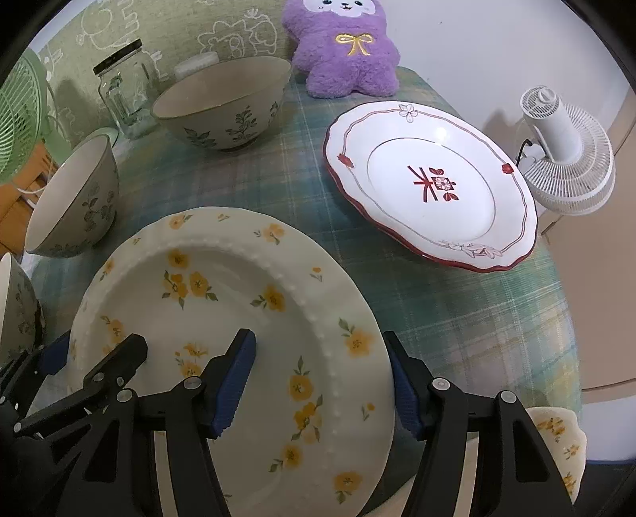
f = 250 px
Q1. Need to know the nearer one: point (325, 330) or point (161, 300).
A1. point (325, 330)

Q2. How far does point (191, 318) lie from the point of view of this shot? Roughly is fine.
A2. 130 mm

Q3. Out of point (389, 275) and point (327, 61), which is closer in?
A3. point (389, 275)

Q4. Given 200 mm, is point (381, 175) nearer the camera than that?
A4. yes

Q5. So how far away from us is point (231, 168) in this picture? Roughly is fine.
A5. 190 mm

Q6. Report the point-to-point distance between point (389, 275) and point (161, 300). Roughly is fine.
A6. 145 mm

